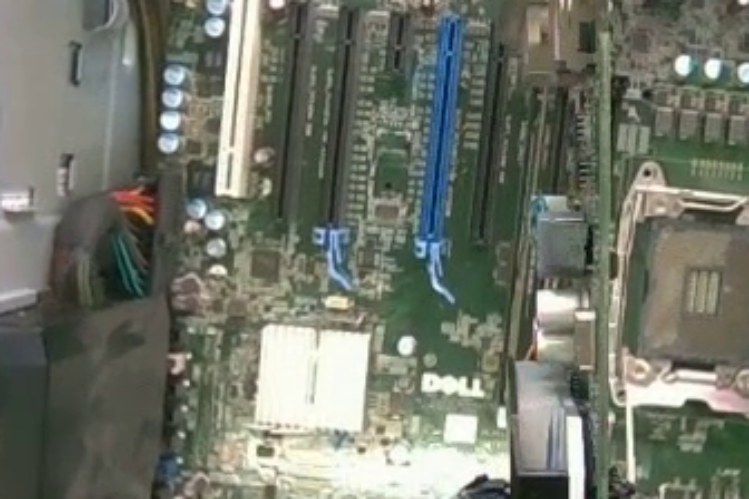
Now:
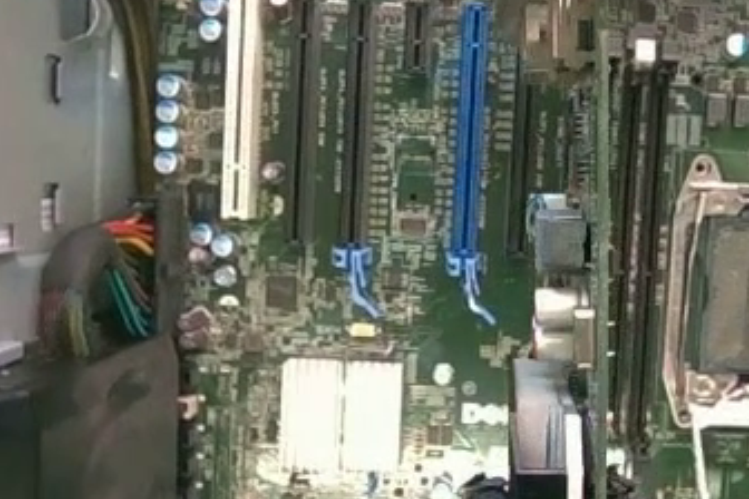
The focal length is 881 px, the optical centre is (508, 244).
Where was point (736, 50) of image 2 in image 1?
[683, 70]
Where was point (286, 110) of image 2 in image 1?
[278, 102]
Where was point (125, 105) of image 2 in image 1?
[135, 90]
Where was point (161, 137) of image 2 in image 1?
[166, 120]
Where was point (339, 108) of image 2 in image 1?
[326, 102]
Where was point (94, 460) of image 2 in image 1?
[92, 395]
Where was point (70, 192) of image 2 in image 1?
[82, 163]
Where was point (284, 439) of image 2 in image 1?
[260, 397]
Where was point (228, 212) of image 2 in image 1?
[221, 190]
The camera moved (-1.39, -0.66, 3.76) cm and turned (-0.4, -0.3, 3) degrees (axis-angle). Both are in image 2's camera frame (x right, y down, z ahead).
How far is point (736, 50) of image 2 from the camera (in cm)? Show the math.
In image 1: (683, 70)
Lens distortion: small
With the camera's turn undone = (683, 70) rotated by (0.4, 0.3, -3) degrees = (679, 54)
Shift in x = 679 - 736 = -57 px
Pixels from centre = 679 - 508 = 171 px
Depth = (focal length × move right - pixels from centre × move ahead) / shift = (881 × (-1.39) - 171 × 3.76) / (-57) = (-1224.59 - 642.96) / (-57) = -1867.55 / (-57) = 32.8 cm
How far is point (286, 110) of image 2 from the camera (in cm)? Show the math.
In image 1: (278, 102)
Lens distortion: small
With the camera's turn undone = (278, 102) rotated by (0.4, 0.3, -3) degrees = (275, 108)
Shift in x = 275 - 286 = -11 px
Pixels from centre = 275 - 508 = -233 px
Depth = (focal length × move right - pixels from centre × move ahead) / shift = (881 × (-1.39) - (-233) × 3.76) / (-11) = (-1224.59 - (-876.08)) / (-11) = -348.51 / (-11) = 31.7 cm
